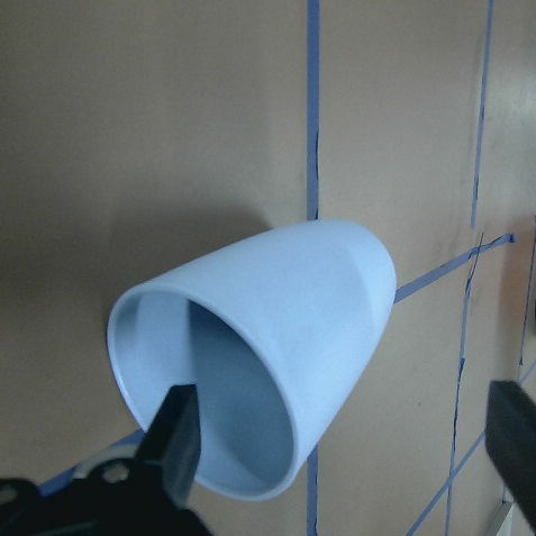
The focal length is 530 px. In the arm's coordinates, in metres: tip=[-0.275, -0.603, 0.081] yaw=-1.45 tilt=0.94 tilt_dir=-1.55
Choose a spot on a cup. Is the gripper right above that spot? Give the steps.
Cup: at (270, 323)
Where the gripper would land: (320, 387)
Error right in the picture ≈ -0.011 m
Error up in the picture ≈ 0.023 m
Picture right, in the arm's axes = (cos(yaw), sin(yaw)) = (cos(-1.45), sin(-1.45)) = (0.121, -0.993)
Picture up, in the arm's axes = (-sin(yaw), cos(yaw)) = (0.993, 0.121)
Move = error right × picture right + error up × picture up = -0.011 × (0.121, -0.993) + 0.023 × (0.993, 0.121) = (0.022, 0.014) m
Goal = tip + move = (-0.275, -0.603) + (0.022, 0.014) = (-0.253, -0.589) m
Distance to move = √(0.022² + 0.014²) = 0.026 m
Lined up (within 0.02 m)? 0.026 ≥ 0.02, so no
